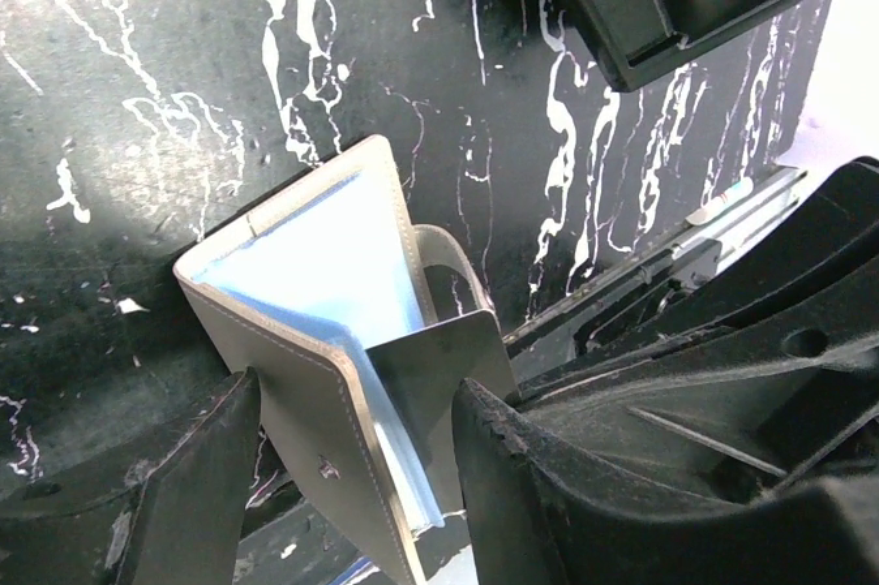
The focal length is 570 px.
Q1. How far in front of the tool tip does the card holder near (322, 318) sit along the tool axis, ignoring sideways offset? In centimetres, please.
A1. Looks like 4.0 cm.

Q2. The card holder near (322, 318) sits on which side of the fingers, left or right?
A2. Confirmed: left.

